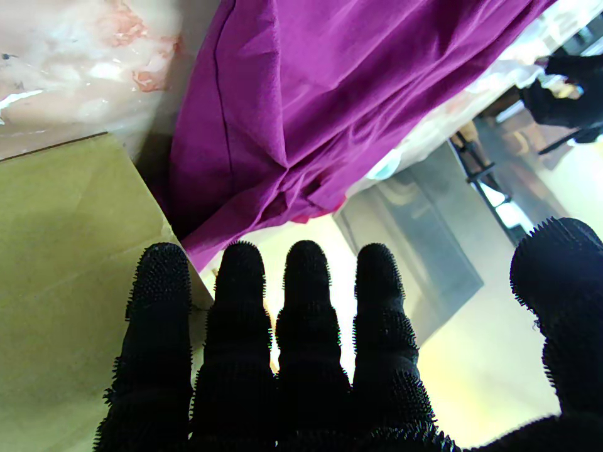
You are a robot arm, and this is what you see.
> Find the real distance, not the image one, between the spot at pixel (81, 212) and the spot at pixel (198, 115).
About 6.4 centimetres.
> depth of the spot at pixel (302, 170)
About 33.4 centimetres.
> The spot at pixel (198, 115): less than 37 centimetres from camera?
Yes.
